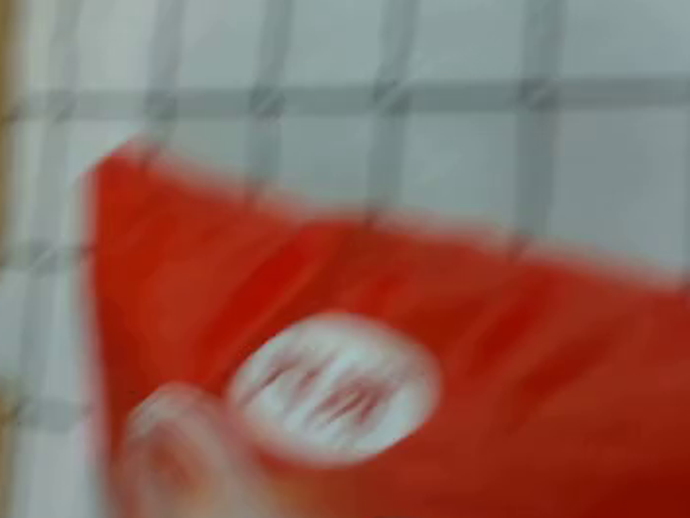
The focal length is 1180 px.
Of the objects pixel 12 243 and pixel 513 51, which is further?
pixel 12 243

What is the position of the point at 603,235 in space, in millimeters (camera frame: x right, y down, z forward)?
(71, -6, 325)

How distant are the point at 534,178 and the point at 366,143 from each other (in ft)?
0.207

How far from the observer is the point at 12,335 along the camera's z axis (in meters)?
0.451

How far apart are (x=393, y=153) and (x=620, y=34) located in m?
0.078

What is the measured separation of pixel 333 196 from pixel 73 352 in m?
0.120

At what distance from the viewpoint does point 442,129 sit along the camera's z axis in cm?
36.3

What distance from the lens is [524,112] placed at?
347 mm

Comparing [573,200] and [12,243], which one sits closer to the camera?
[573,200]

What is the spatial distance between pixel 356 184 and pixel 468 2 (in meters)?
0.066

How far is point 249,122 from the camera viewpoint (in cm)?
41.6

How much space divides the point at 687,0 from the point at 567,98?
0.132 feet

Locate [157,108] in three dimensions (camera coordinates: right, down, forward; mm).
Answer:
(-70, -56, 444)

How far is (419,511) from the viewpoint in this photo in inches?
10.39

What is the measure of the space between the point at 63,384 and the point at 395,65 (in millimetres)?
168

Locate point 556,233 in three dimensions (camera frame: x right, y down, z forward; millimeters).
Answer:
(59, -7, 332)

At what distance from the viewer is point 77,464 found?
0.422 m

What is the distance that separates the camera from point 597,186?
329mm

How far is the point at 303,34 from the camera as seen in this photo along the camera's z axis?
40.9 cm

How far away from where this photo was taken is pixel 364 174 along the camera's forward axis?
1.233 ft

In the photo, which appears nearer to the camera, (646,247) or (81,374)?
(646,247)
